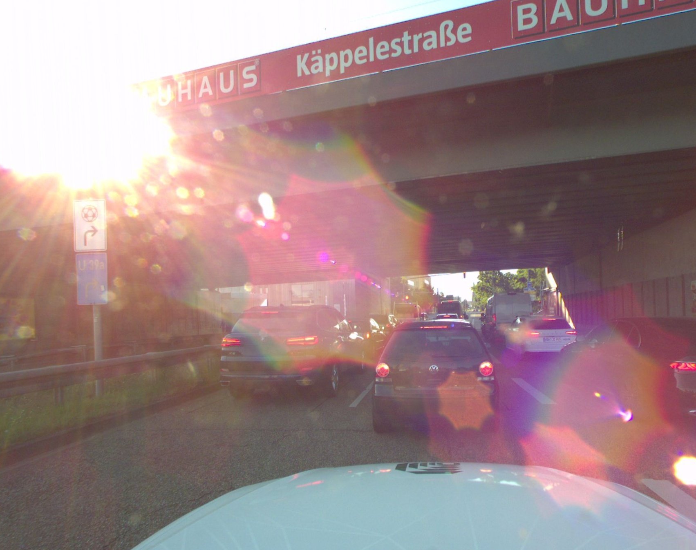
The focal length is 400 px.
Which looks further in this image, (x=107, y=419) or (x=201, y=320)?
(x=201, y=320)

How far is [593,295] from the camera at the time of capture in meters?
20.8

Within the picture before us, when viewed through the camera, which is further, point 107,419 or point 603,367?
point 107,419

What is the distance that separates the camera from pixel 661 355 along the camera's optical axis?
4.37 meters

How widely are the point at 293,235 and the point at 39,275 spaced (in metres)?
21.5

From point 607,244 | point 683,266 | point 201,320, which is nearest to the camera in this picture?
point 683,266

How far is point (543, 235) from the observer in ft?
60.1

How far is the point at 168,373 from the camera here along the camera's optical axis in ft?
33.7

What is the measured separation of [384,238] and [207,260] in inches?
473

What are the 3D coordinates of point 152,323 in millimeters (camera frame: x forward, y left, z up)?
(37962, 16381, -4369)

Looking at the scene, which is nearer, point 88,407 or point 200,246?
point 88,407

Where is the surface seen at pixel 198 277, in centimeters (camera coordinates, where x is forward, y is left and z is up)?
(3520, 1162, -36)

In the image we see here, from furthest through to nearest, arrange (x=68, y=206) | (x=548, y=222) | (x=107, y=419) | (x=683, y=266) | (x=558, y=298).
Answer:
(x=558, y=298) > (x=548, y=222) > (x=683, y=266) > (x=68, y=206) > (x=107, y=419)

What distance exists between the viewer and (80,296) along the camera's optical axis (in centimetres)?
3216

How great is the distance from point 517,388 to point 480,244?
14369 mm

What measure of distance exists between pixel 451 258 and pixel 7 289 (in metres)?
27.0

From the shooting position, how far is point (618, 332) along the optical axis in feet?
18.7

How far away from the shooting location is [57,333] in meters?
30.2

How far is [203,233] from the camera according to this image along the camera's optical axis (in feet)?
57.4

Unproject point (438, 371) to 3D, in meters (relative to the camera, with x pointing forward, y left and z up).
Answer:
(4.52, -1.09, -1.13)

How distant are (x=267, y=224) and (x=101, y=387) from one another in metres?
8.45

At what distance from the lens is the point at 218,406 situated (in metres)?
7.23

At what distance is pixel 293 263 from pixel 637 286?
64.8ft
